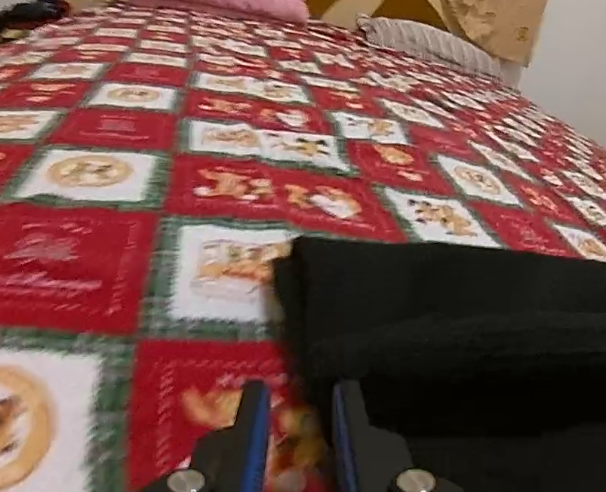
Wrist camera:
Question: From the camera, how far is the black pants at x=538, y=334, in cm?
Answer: 15.1 cm

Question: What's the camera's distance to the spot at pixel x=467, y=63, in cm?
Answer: 156.0 cm

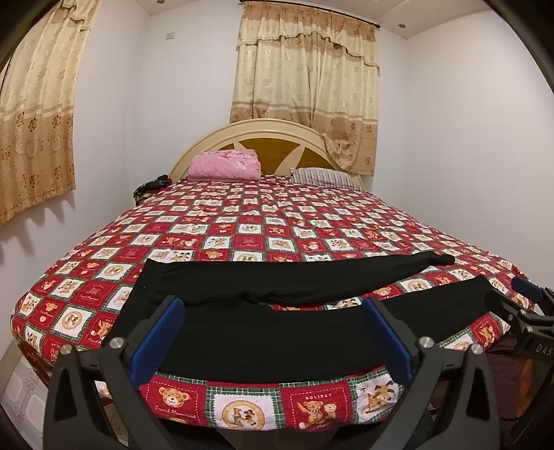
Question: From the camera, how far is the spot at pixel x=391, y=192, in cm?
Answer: 204.7 cm

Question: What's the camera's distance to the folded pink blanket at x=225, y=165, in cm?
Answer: 152.8 cm

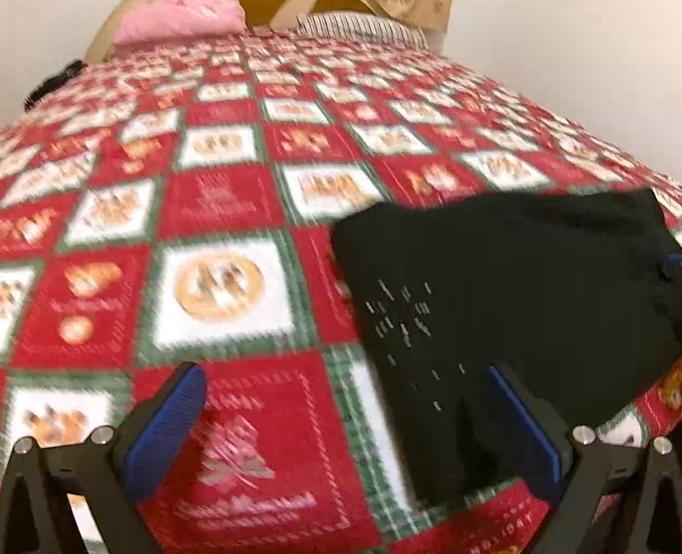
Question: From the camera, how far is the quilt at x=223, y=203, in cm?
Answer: 23.2 cm

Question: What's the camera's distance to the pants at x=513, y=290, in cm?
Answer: 16.3 cm

